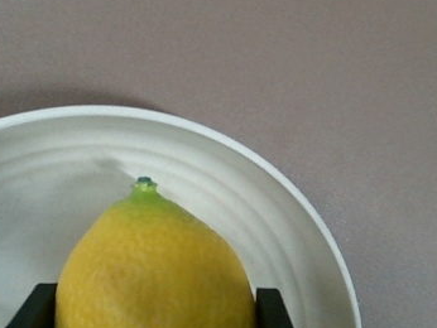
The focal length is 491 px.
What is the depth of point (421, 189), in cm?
21.5
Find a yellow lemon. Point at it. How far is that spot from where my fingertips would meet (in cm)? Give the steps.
Where the fingertips would meet: pixel (157, 322), depth ~ 16.4 cm
Yellow lemon: pixel (154, 323), depth ~ 12.6 cm
Forward = object depth - fingertip depth = 12.6 - 16.4 = -3.8 cm
Right of the fingertips ~ 0.2 cm
Down from the fingertips ~ -1.4 cm
Distance = sqrt(forward**2 + right**2 + down**2) = sqrt((-3.8)**2 + 0.2**2 + (-1.4)**2) = 4.1 cm
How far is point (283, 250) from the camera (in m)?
0.184
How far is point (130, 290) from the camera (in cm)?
13.0
